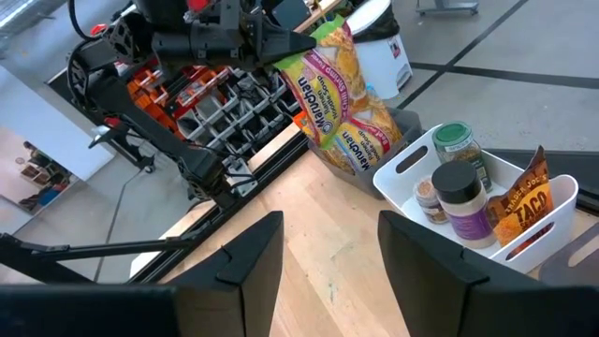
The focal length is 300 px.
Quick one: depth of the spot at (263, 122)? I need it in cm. ~245 cm
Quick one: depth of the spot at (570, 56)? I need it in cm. ~163 cm
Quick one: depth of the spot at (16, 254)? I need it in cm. ~58 cm
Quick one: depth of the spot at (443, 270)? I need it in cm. ~7 cm
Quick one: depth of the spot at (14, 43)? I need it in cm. ~402 cm
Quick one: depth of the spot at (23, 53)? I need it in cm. ~409 cm
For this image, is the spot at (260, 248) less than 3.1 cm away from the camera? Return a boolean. false
